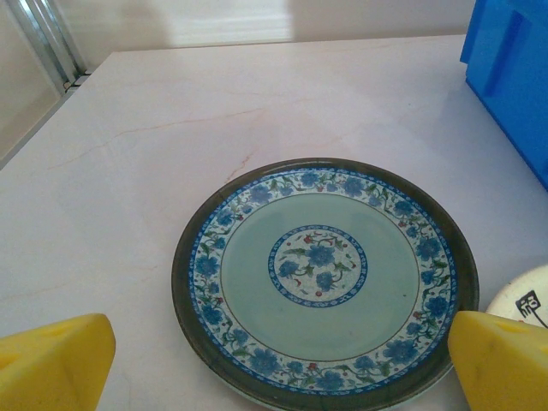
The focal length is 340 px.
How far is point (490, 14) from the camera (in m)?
0.259
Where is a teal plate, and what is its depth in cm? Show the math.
Pixel: (322, 280)
Edges: (172, 284), (477, 284)
Span in the image = 477 - 172 = 305 px
Actual span ≈ 14.6 cm
Depth = focal length · actual span / span in the image = 340 · 14.6 / 305 = 16.3 cm
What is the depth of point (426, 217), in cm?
18.8
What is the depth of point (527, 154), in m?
0.227
